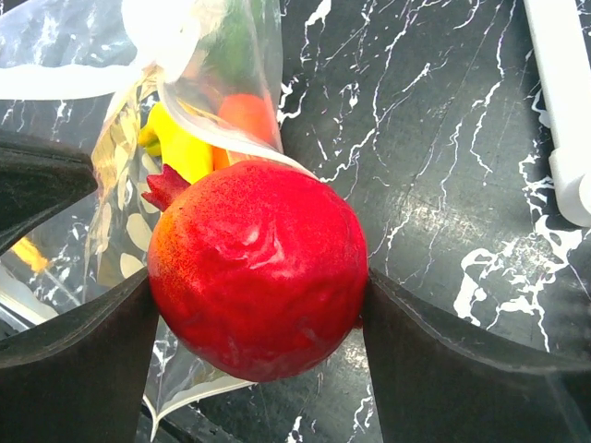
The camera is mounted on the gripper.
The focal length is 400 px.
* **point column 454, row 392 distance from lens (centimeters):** 7.7
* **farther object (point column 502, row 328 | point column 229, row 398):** point column 229, row 398
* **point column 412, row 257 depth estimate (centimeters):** 29.5
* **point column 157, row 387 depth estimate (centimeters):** 33.6
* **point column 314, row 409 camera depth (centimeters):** 30.1
